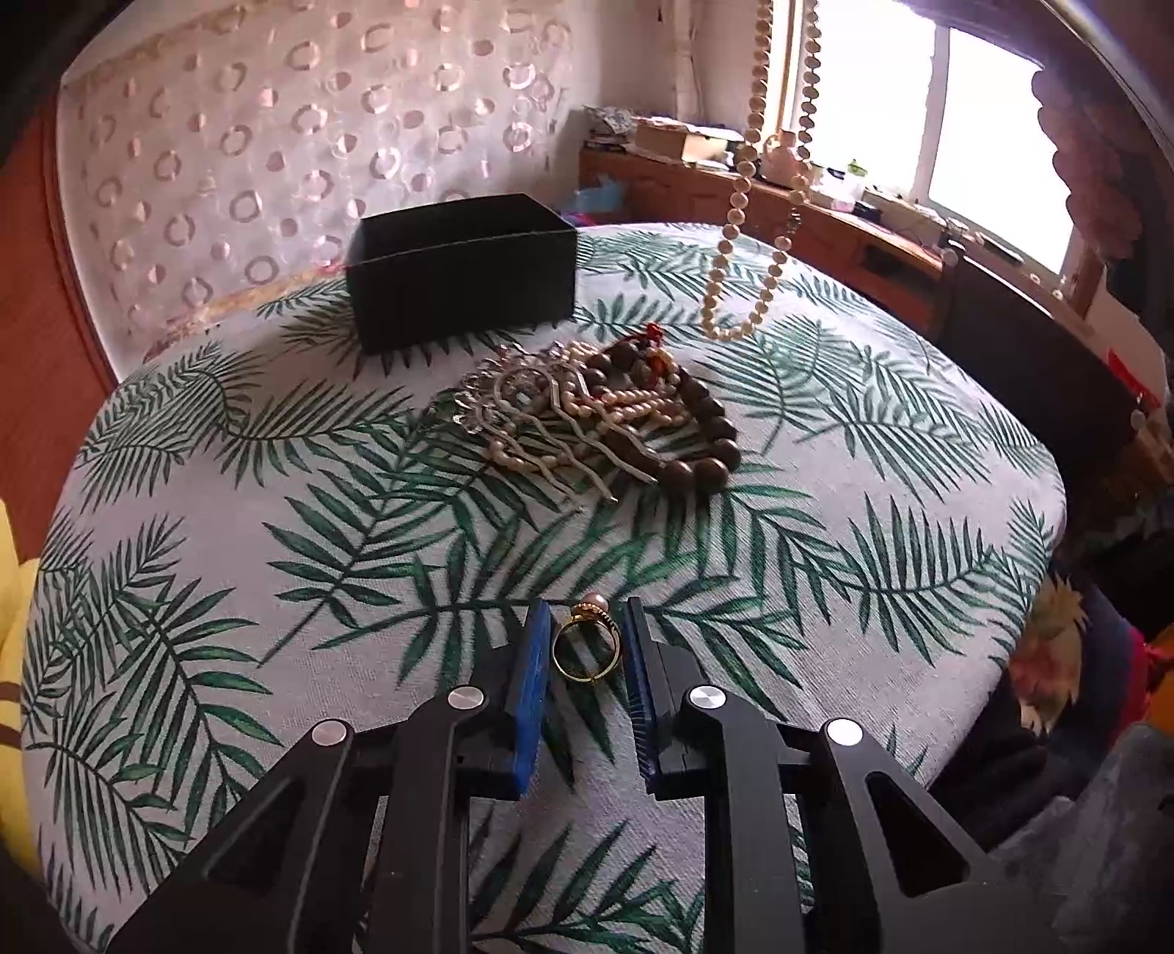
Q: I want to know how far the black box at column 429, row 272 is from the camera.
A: 20.5cm
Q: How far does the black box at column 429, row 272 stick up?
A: 5.7cm
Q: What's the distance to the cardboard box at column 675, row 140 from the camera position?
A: 134.5cm
